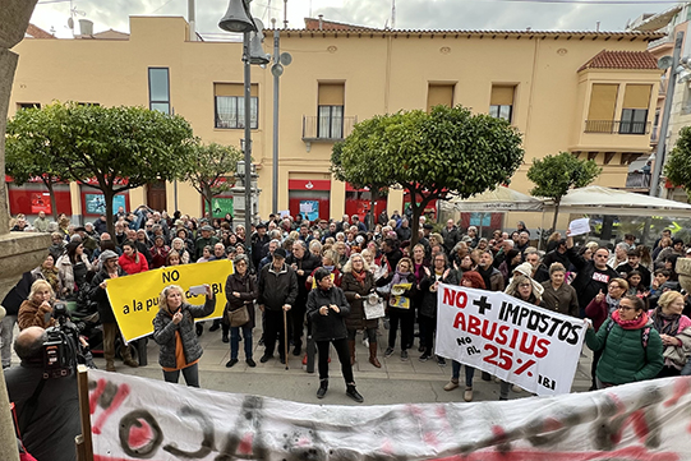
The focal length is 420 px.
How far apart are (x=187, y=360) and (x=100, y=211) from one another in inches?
982

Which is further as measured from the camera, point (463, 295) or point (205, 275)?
point (205, 275)

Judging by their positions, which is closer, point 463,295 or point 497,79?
point 463,295

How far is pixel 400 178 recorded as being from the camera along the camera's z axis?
9.43 m

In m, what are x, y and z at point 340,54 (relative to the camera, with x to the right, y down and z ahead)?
(-0.22, -9.83, 23.54)

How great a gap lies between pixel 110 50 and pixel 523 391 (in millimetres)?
27107

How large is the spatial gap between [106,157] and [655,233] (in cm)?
1828

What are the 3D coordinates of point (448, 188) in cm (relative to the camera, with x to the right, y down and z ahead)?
(239, -96, 945)

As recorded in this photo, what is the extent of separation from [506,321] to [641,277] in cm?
281

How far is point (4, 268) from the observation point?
61.6 inches

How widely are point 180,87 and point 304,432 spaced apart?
25.1m

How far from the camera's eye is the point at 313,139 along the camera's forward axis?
23.7m

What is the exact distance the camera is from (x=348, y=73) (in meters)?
23.6

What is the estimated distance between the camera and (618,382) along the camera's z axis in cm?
378

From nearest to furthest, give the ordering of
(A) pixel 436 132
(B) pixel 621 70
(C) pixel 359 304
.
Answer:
(C) pixel 359 304, (A) pixel 436 132, (B) pixel 621 70

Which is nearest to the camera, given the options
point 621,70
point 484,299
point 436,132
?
point 484,299

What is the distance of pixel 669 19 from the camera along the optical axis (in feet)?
118

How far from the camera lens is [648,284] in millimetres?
6165

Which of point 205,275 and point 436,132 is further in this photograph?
point 436,132

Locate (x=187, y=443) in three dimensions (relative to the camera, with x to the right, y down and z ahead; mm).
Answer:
(-806, 1094, 2141)

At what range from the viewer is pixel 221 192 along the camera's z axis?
22.5 meters

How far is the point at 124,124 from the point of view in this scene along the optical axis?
31.7 ft

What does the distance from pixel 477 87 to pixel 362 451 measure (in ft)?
79.1
